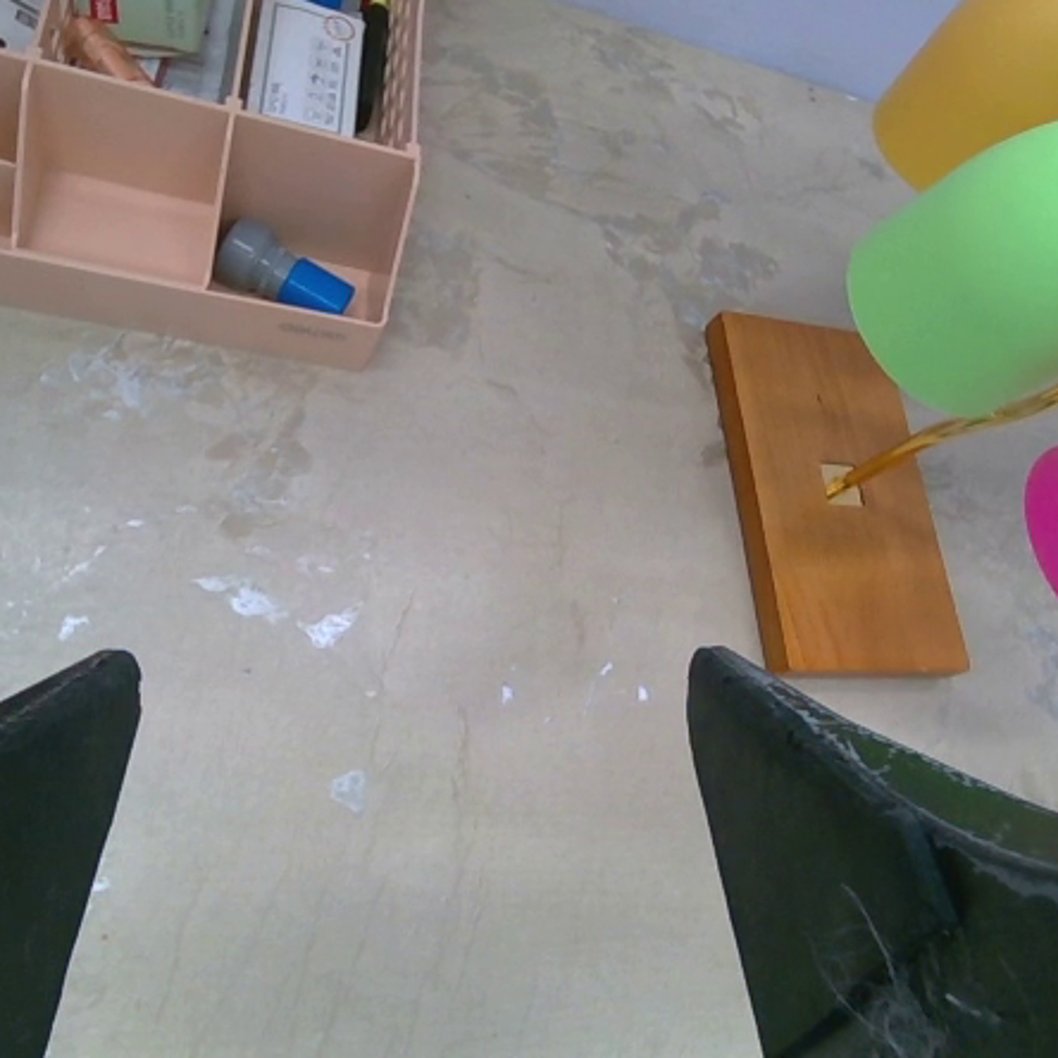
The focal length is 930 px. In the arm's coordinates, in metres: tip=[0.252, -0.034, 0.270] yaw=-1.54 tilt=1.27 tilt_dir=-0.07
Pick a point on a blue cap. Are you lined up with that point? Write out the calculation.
Blue cap: pixel (315, 289)
Spot straight below the gripper: (235, 825)
Error right in the picture ≈ 0.011 m
Error up in the picture ≈ 0.243 m
Picture right, in the arm's axes = (cos(yaw), sin(yaw)) = (cos(-1.54), sin(-1.54)) = (0.031, -1.000)
Picture up, in the arm's axes = (-sin(yaw), cos(yaw)) = (1.000, 0.031)
Move = error right * picture right + error up * picture up = 0.011 * (0.031, -1.000) + 0.243 * (1.000, 0.031) = (0.243, -0.003) m
New position = tip + move = (0.252, -0.034) + (0.243, -0.003) = (0.495, -0.037) m
Length of the move = sqrt(0.243^2 + (-0.003)^2) = 0.243 m
Lined up (within 0.02 m)? 0.243 >= 0.02, so no
